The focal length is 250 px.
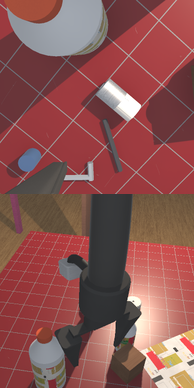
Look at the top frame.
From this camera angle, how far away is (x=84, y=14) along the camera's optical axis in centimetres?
16.8

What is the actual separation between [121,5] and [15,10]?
176 mm

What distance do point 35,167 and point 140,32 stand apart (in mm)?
220

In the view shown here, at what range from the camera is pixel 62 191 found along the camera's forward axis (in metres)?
0.335

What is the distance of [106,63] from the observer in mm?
299

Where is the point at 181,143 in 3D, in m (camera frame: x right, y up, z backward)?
(0.109, -0.060, -0.309)

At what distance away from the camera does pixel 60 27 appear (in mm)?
162

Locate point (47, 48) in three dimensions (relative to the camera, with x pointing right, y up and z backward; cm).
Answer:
(-3.6, 3.5, -18.1)

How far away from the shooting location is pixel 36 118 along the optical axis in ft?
1.049

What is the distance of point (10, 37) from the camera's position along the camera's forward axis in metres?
0.304

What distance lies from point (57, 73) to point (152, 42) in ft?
0.397

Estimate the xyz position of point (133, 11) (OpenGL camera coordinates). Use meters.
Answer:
(0.042, 0.100, -0.286)

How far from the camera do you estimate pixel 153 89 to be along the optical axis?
11.80 inches

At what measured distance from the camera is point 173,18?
28.3 centimetres

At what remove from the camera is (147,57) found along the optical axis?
294mm
